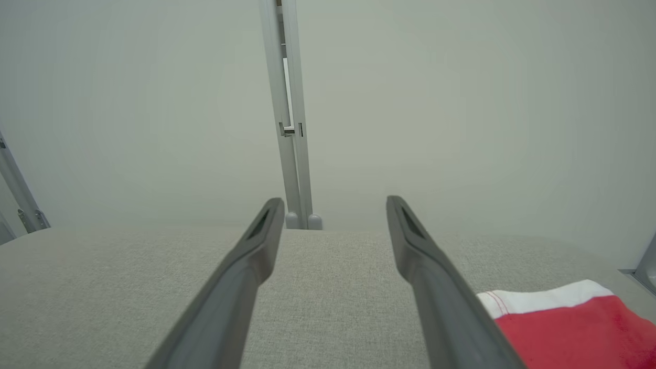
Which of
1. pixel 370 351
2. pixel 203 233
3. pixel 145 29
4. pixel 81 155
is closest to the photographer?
pixel 370 351

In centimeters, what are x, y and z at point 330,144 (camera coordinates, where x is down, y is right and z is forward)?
(-10.4, 0.7, 66.8)

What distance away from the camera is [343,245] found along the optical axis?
0.402 m

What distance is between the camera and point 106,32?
0.637m

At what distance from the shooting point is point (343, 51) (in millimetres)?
580

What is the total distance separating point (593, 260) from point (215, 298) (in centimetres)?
50.9

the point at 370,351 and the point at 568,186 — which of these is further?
the point at 568,186

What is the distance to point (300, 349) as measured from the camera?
0.795 ft

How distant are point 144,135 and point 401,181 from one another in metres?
0.743

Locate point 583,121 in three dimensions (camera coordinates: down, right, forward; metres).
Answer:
(-0.141, 0.576, 0.564)

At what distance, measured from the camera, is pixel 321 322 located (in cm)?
26.8

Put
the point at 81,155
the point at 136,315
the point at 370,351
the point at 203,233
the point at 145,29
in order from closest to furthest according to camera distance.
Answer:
the point at 370,351 → the point at 136,315 → the point at 203,233 → the point at 145,29 → the point at 81,155

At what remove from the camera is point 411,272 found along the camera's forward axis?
0.264ft

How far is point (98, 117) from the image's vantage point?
73.6cm

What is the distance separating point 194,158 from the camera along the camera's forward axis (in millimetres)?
745

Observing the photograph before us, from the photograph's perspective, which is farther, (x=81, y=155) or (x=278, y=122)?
(x=81, y=155)

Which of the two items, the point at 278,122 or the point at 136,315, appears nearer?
the point at 136,315

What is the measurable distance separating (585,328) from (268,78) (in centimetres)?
66.9

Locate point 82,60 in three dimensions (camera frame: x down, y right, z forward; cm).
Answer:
(-34.3, -67.7, 67.4)

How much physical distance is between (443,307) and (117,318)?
0.363 meters

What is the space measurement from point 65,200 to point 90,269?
2.604 ft

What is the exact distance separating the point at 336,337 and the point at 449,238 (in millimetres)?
257

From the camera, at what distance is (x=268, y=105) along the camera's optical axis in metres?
0.656
